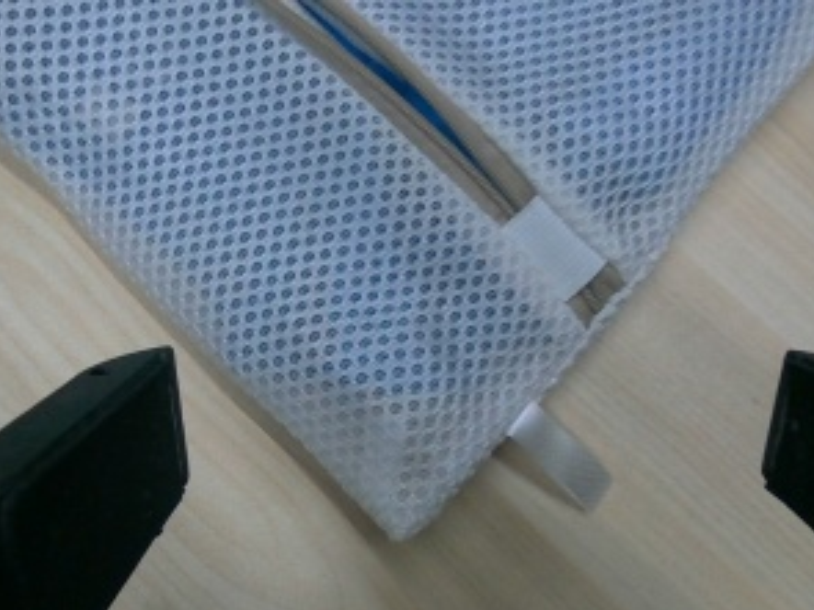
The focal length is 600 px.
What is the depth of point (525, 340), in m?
0.152
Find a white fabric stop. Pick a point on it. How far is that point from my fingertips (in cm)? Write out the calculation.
Where the fingertips would meet: at (468, 365), depth ≈ 11.2 cm
White fabric stop: at (556, 249), depth ≈ 15.7 cm
Ahead = object depth − fingertip depth = 15.7 − 11.2 = 4.5 cm
Right of the fingertips ≈ 2.6 cm
Down from the fingertips ≈ -2.8 cm
Total distance = √(ahead² + right² + down²) = √(4.5² + 2.6² + (-2.8)²) = 5.9 cm
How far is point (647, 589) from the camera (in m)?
0.152
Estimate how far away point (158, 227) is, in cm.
15.3
